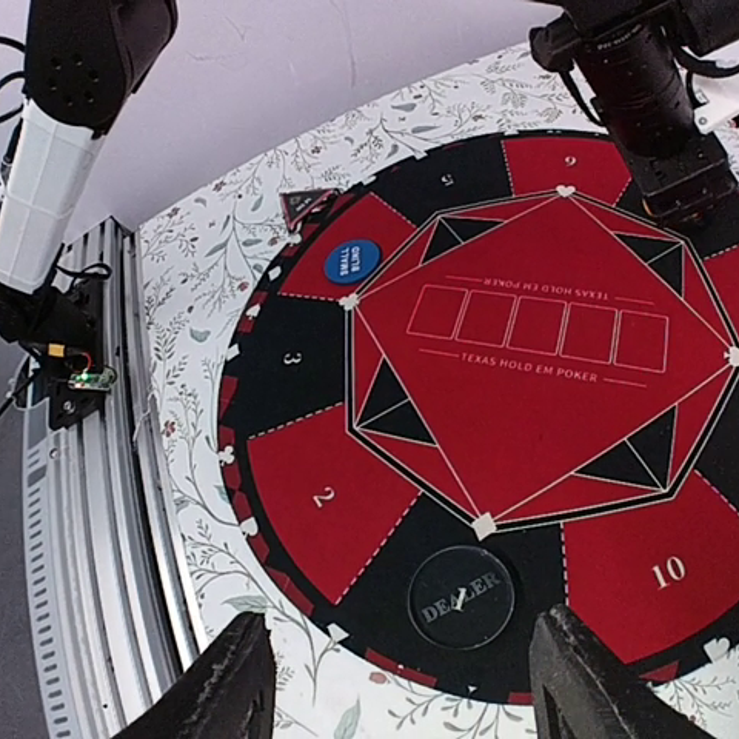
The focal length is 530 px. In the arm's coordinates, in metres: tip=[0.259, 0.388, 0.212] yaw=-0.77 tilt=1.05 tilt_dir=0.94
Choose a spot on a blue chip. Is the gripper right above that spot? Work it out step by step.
Blue chip: pixel (356, 257)
Where the gripper would land: (491, 657)
Gap right in the image ~ -0.078 m
Gap up in the image ~ 0.309 m
Image right, in the arm's axes = (cos(yaw), sin(yaw)) = (cos(-0.77), sin(-0.77)) = (0.718, -0.696)
Image up, in the arm's axes = (-sin(yaw), cos(yaw)) = (0.696, 0.718)
Move = gap right * image right + gap up * image up = -0.078 * (0.718, -0.696) + 0.309 * (0.696, 0.718) = (0.159, 0.276) m
Target = tip + move = (0.259, 0.388) + (0.159, 0.276) = (0.418, 0.664) m
Distance to move = sqrt(0.159**2 + 0.276**2) = 0.319 m
Lined up (within 0.02 m)? 0.319 >= 0.02, so no
